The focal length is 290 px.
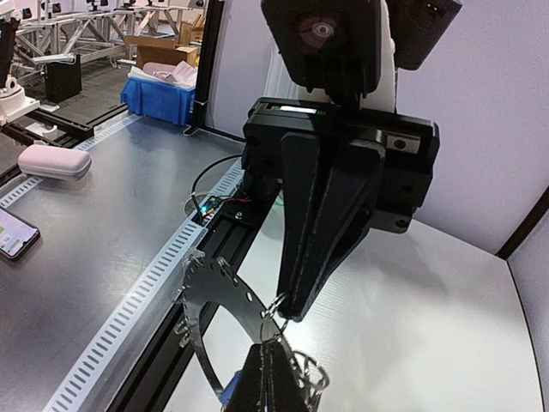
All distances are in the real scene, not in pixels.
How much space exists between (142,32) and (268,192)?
13.835 feet

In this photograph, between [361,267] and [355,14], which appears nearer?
[355,14]

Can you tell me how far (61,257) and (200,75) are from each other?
548mm

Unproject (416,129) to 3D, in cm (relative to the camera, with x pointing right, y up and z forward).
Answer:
(7.4, 3.8, 12.9)

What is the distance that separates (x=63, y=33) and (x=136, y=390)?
3.97 m

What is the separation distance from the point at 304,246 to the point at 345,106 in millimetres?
77

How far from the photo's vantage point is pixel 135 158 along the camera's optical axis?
0.63 meters

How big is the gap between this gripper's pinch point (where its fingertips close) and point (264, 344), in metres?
0.009

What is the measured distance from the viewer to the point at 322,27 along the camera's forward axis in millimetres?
77

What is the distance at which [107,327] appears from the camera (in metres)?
0.34

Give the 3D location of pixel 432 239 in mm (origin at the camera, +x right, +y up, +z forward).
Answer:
(415, -80, 652)

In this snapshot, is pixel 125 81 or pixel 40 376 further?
pixel 125 81

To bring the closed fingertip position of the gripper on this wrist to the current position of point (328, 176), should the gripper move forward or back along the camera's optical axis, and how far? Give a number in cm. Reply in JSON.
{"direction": "forward", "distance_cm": 3.5}

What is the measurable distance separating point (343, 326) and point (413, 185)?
0.35 meters

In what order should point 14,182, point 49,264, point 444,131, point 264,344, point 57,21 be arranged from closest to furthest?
point 264,344, point 49,264, point 14,182, point 444,131, point 57,21

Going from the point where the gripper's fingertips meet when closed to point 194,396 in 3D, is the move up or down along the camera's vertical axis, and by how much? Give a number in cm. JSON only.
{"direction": "down", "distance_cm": 17.9}

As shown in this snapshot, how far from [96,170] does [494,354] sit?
3.017ft

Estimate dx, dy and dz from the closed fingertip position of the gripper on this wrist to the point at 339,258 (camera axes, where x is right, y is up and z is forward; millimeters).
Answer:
(36, 26, 51)

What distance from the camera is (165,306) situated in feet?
1.26

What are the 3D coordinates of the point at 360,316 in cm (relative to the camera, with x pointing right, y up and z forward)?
(15.5, -17.9, 44.4)

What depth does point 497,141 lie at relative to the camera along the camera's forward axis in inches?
22.19

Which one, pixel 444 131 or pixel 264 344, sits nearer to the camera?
pixel 264 344

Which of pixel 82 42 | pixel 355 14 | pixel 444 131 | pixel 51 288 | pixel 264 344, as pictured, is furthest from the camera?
pixel 82 42

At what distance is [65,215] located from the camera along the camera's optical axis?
0.45 meters

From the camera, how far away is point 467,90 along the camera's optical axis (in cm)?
53.1

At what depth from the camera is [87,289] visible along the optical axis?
367 mm

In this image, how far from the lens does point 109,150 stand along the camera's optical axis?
2.062 feet
